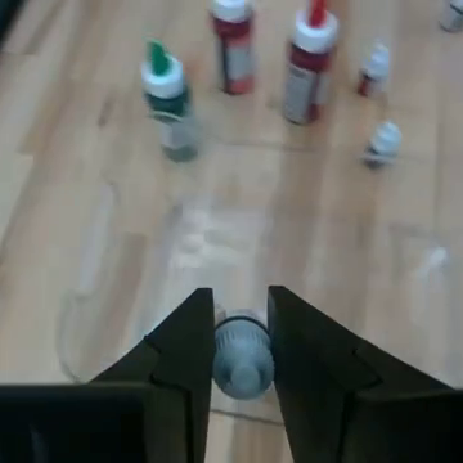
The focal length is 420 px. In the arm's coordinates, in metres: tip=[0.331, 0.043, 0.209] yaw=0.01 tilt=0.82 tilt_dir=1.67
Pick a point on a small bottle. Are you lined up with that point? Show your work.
Small bottle: pixel (315, 23)
Where the gripper would land if lowered vertically: (251, 394)
Error right in the picture ≈ 0.056 m
Error up in the picture ≈ 0.228 m
Picture right, in the arm's axes = (cos(yaw), sin(yaw)) = (cos(0.01), sin(0.01)) = (1.000, 0.010)
Picture up, in the arm's axes = (-sin(yaw), cos(yaw)) = (-0.010, 1.000)
Move = error right * picture right + error up * picture up = 0.056 * (1.000, 0.010) + 0.228 * (-0.010, 1.000) = (0.054, 0.229) m
Goal = tip + move = (0.331, 0.043) + (0.054, 0.229) = (0.385, 0.272) m
Length of the move = sqrt(0.054^2 + 0.229^2) = 0.235 m
Lined up (within 0.02 m)? 0.235 >= 0.02, so no
